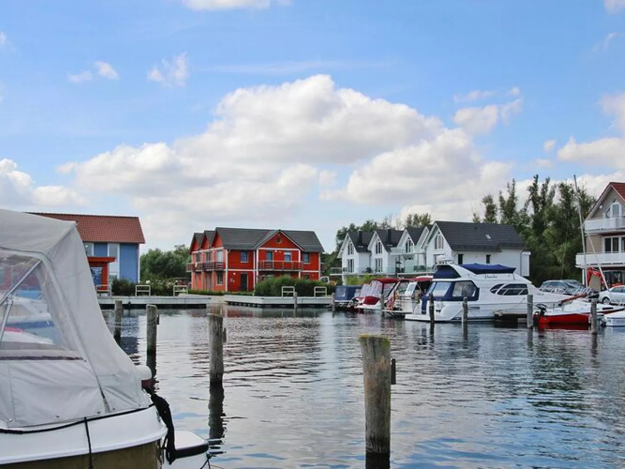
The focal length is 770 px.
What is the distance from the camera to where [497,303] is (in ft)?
141

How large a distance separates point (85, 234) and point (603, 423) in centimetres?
6715

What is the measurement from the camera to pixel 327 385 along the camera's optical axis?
1791 centimetres

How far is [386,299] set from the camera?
179ft

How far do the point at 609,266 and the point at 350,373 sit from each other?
161ft

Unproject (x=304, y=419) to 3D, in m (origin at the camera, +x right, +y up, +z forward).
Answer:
(-0.14, -3.34, 13.88)

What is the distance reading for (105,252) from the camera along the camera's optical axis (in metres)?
74.6

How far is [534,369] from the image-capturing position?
2105 centimetres

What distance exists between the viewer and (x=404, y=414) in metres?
14.3

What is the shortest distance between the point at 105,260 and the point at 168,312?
24.0ft

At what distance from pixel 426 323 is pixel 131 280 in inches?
1640

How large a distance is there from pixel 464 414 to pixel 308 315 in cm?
3735

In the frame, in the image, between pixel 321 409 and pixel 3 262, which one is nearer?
pixel 3 262

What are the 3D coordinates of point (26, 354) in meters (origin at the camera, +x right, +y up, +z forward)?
(-2.54, -1.06, 6.85)

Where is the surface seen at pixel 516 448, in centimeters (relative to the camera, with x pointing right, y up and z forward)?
(313, -329, 1183)

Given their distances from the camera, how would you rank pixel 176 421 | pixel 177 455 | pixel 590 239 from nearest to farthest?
pixel 177 455 → pixel 176 421 → pixel 590 239

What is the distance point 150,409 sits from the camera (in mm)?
7336

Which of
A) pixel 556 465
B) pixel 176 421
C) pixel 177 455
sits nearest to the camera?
pixel 177 455

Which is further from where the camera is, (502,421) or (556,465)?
(502,421)

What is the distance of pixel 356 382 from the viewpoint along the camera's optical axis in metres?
18.2

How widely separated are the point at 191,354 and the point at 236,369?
4844mm

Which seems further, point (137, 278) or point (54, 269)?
point (137, 278)

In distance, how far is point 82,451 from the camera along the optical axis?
6.54m
